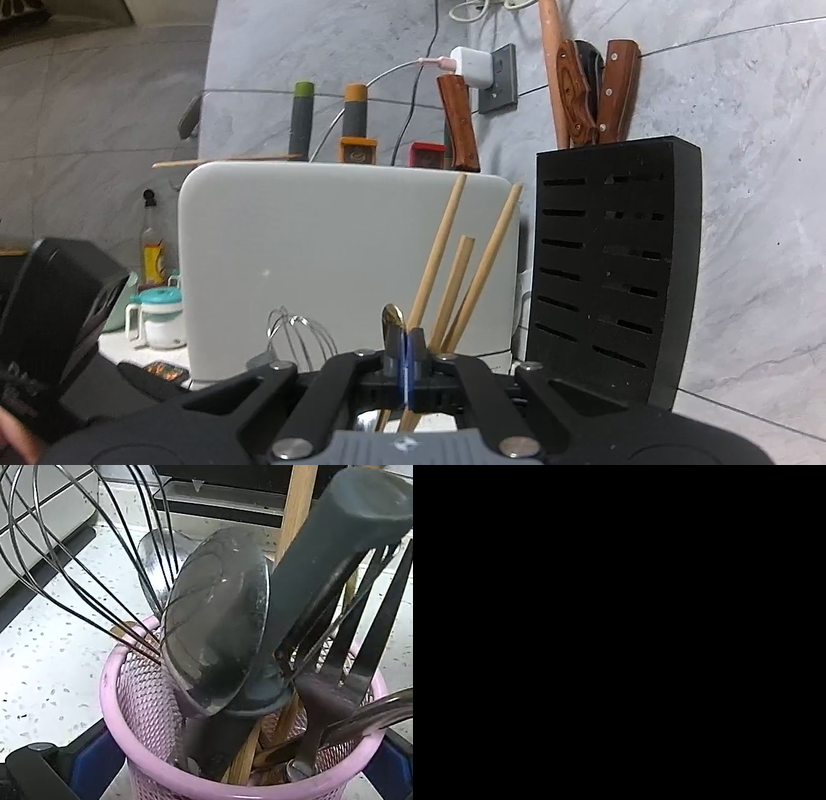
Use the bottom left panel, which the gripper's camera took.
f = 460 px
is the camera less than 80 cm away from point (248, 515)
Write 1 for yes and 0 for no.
1
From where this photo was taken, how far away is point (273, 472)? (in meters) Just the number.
0.306
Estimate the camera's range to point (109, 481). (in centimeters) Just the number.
37.5
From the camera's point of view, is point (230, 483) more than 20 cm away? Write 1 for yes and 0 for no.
1
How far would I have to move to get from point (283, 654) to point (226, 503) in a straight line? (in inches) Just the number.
10.0
